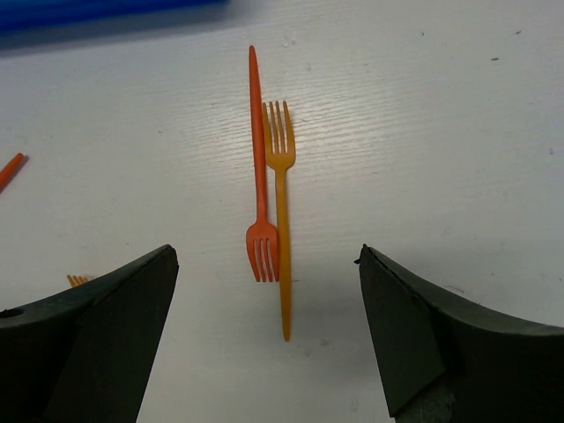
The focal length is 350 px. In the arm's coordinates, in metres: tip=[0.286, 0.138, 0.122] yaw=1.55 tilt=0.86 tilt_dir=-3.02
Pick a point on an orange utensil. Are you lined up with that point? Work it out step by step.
Orange utensil: at (280, 147)
Where the gripper would land, going straight down: (297, 233)
Offset right in the image: about -0.013 m
Offset up in the image: about 0.065 m
Image right, in the arm's axes = (cos(yaw), sin(yaw)) = (cos(1.55), sin(1.55)) = (0.021, 1.000)
Image up, in the arm's axes = (-sin(yaw), cos(yaw)) = (-1.000, 0.021)
Move = offset right * image right + offset up * image up = -0.013 * (0.021, 1.000) + 0.065 * (-1.000, 0.021) = (-0.065, -0.012) m
Target = tip + move = (0.286, 0.138) + (-0.065, -0.012) = (0.221, 0.126) m
Distance to move = sqrt((-0.065)^2 + (-0.012)^2) = 0.066 m
Lined up (within 0.02 m)? 0.066 >= 0.02, so no
